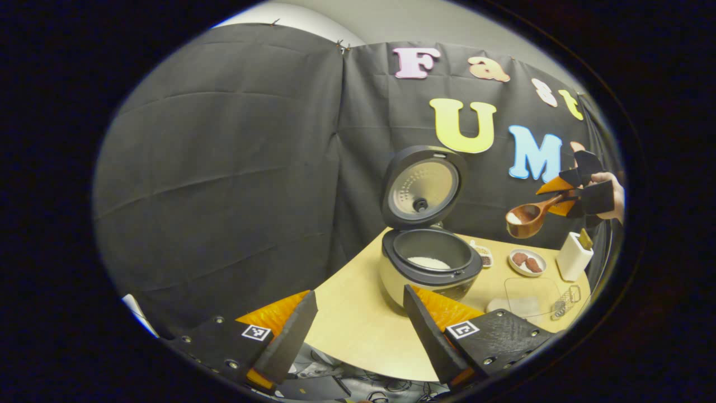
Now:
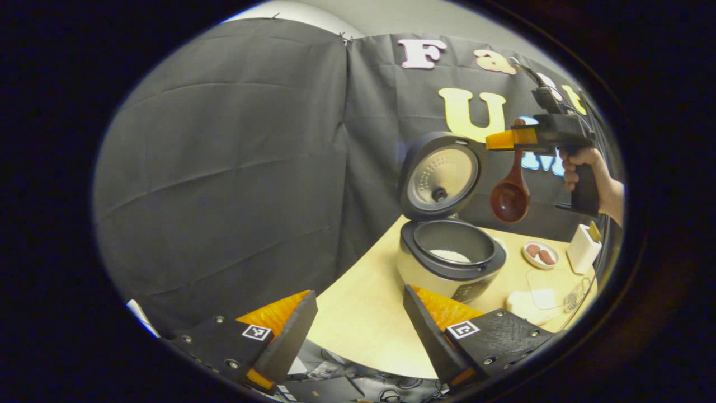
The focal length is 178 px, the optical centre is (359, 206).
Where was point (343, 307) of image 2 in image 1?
[328, 307]
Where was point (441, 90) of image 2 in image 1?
[432, 101]
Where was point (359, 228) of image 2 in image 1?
[350, 234]
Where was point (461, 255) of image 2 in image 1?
[439, 262]
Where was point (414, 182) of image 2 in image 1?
[394, 193]
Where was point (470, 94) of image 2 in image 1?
[460, 104]
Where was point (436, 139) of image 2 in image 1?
[414, 153]
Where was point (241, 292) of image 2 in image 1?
[235, 293]
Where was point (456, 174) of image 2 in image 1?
[437, 185]
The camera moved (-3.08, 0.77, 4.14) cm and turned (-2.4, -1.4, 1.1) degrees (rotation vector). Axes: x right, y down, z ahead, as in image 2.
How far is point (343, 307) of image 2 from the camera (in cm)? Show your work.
Match in image 1: (328, 307)
Lens distortion: too large to triangulate
Depth: about 39.2 cm
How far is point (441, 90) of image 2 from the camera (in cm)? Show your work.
Match in image 1: (432, 101)
Lens distortion: too large to triangulate
Depth: about 70.1 cm
